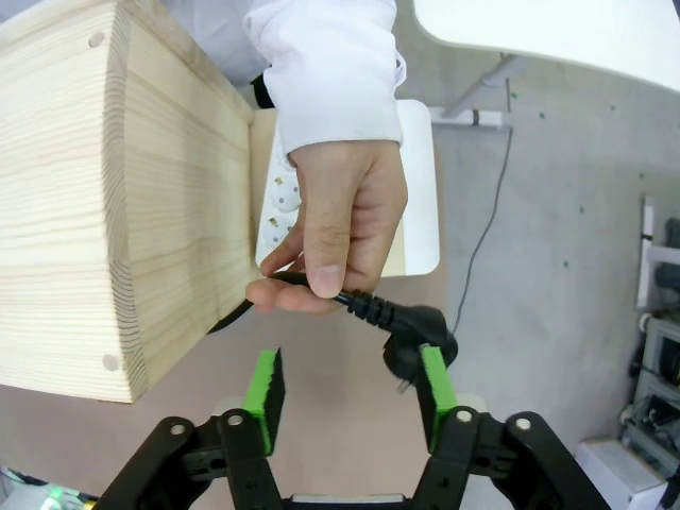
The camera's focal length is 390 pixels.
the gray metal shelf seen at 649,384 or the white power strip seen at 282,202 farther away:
The gray metal shelf.
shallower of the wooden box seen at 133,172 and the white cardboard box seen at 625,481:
The wooden box.
